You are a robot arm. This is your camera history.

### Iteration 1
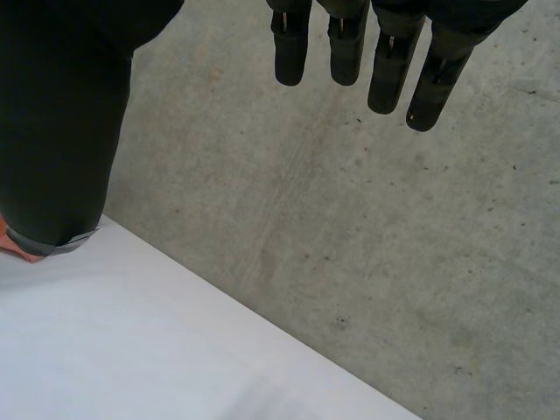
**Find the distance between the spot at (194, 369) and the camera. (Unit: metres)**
Approximately 0.447 meters.

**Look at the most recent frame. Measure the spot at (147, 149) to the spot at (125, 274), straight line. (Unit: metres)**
Approximately 0.324 meters.


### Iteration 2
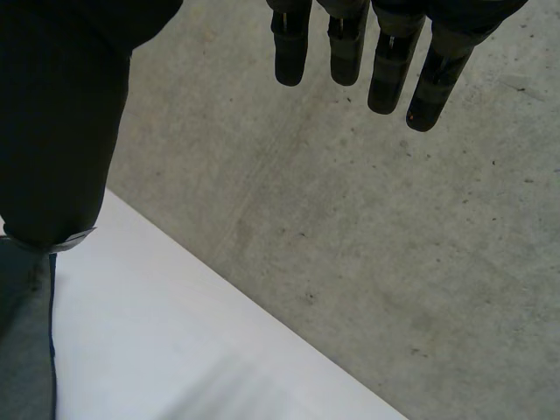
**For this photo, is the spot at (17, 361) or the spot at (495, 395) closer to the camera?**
The spot at (17, 361).

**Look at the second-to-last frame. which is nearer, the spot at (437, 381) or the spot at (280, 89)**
The spot at (437, 381).


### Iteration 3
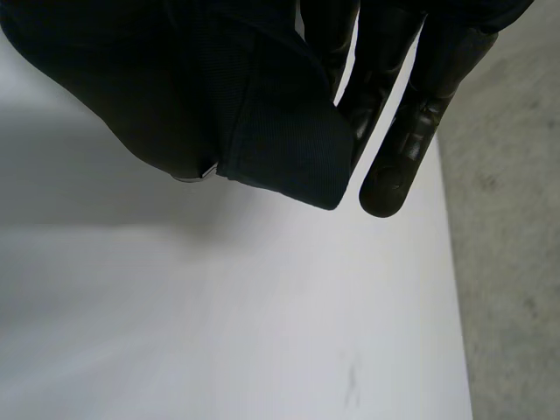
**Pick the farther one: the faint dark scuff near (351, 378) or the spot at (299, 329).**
The faint dark scuff near (351, 378).

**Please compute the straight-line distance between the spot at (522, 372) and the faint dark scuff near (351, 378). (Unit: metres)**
Approximately 0.414 meters.

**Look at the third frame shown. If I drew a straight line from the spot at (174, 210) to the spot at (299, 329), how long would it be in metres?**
Approximately 0.140 meters.

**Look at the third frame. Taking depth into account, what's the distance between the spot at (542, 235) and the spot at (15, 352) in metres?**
Approximately 0.655 meters.

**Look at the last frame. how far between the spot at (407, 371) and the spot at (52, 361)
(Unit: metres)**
Approximately 0.387 meters.

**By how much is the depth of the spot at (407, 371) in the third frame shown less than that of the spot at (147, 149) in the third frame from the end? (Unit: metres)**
0.398 meters.

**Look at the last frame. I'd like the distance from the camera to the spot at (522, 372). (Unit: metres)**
Approximately 0.549 meters.

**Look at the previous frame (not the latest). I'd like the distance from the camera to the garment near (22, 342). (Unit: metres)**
Approximately 0.328 meters.

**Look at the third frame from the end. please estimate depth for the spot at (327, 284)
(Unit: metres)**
Approximately 0.652 meters.

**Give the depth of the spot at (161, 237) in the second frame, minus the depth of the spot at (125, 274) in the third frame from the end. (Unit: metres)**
0.119 meters.

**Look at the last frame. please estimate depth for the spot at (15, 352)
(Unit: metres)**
Approximately 0.139 meters.

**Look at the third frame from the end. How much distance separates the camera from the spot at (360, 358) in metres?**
Approximately 0.627 meters.

